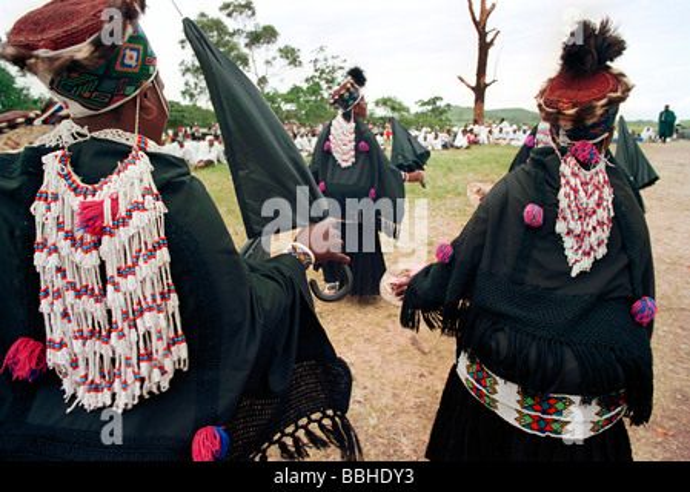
How much is the width of the black robe at (540, 308) (m)? Return JSON. -> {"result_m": 0.577}
Next, the distance between the black umbrella at (257, 154) and the black robe at (540, 308). (Unit: m) Return JSON. -> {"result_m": 0.747}
